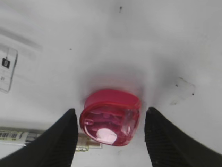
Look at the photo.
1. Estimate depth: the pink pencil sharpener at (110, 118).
Measured from the camera, the pink pencil sharpener at (110, 118) is 11.6 cm away.
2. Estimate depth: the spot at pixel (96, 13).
Measured from the camera, the spot at pixel (96, 13) is 10.3 cm away.
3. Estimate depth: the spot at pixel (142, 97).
Measured from the camera, the spot at pixel (142, 97) is 12.5 cm away.
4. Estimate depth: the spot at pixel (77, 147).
Measured from the camera, the spot at pixel (77, 147) is 13.7 cm away.
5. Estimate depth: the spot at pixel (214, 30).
Measured from the camera, the spot at pixel (214, 30) is 10.2 cm away.
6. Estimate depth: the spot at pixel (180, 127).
Measured from the camera, the spot at pixel (180, 127) is 13.4 cm away.
